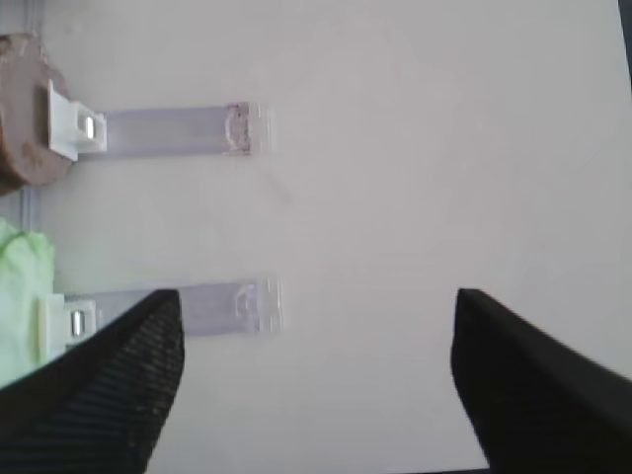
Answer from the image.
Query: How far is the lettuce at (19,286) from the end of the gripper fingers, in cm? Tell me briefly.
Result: Roughly 21.2 cm.
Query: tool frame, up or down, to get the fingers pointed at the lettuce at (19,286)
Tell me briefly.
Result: Go down.
